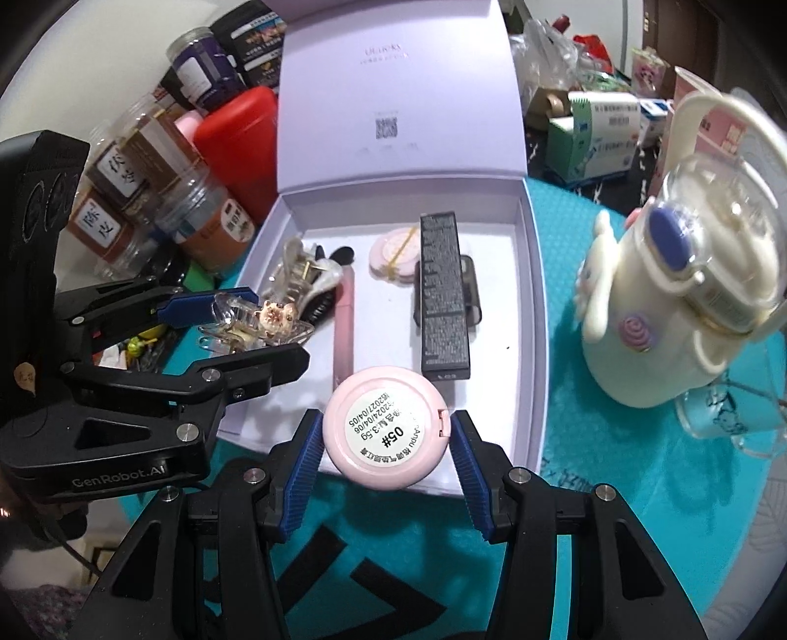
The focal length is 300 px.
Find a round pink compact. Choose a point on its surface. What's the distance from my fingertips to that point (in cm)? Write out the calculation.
Where the fingertips would meet: pixel (389, 419), depth ≈ 12.9 cm
Round pink compact: pixel (386, 423), depth ≈ 10.7 cm
Forward = object depth − fingertip depth = 10.7 − 12.9 = -2.2 cm
Right of the fingertips ≈ -0.1 cm
Down from the fingertips ≈ -0.5 cm
Straight-line distance = √(forward² + right² + down²) = √((-2.2)² + (-0.1)² + (-0.5)²) = 2.3 cm
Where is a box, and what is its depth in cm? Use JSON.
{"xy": [386, 139], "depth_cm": 21.1}
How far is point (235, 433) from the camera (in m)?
0.22
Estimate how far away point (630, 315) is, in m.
0.10
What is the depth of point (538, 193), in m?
0.24
